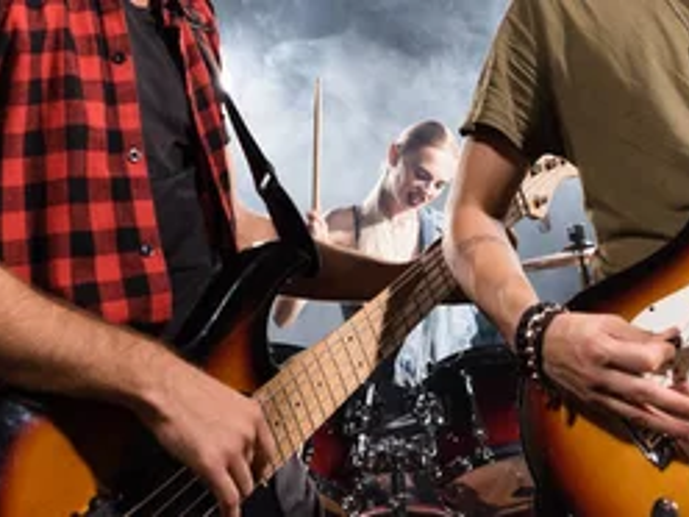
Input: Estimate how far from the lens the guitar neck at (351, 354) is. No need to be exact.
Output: 1.3 meters
